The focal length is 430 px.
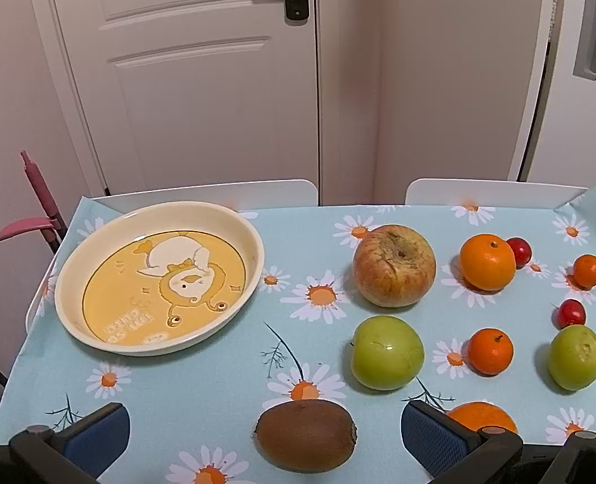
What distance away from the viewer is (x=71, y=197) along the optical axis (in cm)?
127.6

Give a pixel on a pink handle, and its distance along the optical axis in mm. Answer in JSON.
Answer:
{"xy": [39, 187], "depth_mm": 538}

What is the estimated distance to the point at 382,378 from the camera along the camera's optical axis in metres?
0.282

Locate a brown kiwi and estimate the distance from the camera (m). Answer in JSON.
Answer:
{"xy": [305, 436], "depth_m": 0.245}

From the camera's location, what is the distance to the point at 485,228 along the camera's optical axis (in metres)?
0.464

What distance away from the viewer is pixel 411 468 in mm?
256

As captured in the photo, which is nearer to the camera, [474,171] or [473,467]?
[473,467]

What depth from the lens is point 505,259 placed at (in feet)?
1.206

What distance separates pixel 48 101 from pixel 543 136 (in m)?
1.289

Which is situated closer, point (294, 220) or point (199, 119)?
point (294, 220)

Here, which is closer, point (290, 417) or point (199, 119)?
point (290, 417)

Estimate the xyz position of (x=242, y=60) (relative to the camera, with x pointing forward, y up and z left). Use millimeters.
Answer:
(1187, 551, 154)

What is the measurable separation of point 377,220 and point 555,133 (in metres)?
0.312

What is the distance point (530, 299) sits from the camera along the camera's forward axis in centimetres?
38.0

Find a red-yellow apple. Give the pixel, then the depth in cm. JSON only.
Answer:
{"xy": [394, 265], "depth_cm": 33.6}

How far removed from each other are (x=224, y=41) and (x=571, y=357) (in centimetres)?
118.2

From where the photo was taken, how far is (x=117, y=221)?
16.96 inches

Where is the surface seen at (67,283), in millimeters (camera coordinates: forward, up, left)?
(366, -34, 222)

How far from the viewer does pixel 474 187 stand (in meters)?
0.480

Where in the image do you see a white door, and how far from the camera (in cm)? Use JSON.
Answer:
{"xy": [203, 57], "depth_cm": 117.0}

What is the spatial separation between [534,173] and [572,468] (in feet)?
1.922
